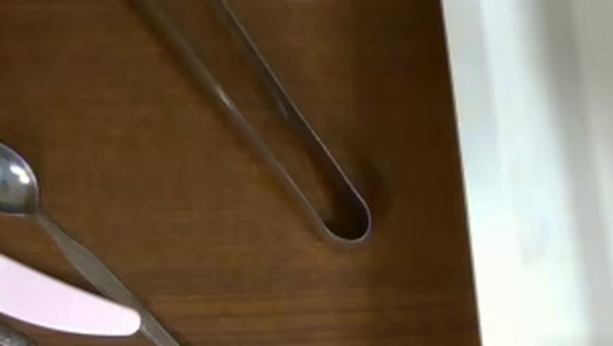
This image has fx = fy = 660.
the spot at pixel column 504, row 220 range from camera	26 centimeters
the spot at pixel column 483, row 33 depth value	28 centimeters
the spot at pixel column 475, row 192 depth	26 centimeters
